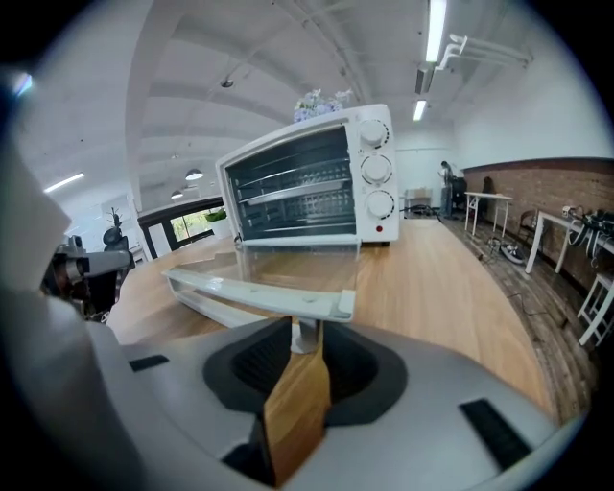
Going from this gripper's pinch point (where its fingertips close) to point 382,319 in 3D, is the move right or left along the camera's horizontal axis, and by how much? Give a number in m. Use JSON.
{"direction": "right", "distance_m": 0.084}

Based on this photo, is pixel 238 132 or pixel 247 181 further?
pixel 238 132

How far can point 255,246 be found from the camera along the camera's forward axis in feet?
1.228

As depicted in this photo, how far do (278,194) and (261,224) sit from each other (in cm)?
15.5

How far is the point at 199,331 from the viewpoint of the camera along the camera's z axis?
14.3 centimetres

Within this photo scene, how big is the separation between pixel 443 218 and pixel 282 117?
5986 millimetres

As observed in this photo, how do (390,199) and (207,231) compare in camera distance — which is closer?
(390,199)

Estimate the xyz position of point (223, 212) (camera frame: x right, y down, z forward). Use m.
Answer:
(-0.451, -0.176, 0.666)

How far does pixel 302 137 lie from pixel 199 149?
20.800 feet

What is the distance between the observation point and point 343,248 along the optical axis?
0.953ft

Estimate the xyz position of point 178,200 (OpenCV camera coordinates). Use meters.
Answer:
(-5.972, -2.074, 5.028)

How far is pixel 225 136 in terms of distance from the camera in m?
3.853

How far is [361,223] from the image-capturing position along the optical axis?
259 mm

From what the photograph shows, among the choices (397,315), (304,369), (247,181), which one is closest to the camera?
(304,369)

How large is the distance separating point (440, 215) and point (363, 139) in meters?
5.293

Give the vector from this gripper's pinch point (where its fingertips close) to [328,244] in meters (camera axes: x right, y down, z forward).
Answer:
(0.044, -0.058, 0.191)

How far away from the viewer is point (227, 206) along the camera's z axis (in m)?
0.357

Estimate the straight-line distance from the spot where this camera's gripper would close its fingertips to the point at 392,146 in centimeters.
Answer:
27.6

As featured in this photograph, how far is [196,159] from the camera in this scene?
14.293ft

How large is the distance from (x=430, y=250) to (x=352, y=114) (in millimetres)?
299

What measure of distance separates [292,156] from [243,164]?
134mm

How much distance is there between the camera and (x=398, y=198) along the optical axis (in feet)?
0.727

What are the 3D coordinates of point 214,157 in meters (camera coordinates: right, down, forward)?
(-4.081, -3.772, 4.875)

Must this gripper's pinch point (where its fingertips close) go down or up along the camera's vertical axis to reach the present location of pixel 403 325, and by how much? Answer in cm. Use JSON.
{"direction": "down", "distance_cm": 2.8}

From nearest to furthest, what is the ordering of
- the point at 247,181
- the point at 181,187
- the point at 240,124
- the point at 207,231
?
1. the point at 247,181
2. the point at 207,231
3. the point at 240,124
4. the point at 181,187

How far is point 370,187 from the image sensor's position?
0.747 feet

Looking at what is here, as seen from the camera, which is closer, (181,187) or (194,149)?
(194,149)
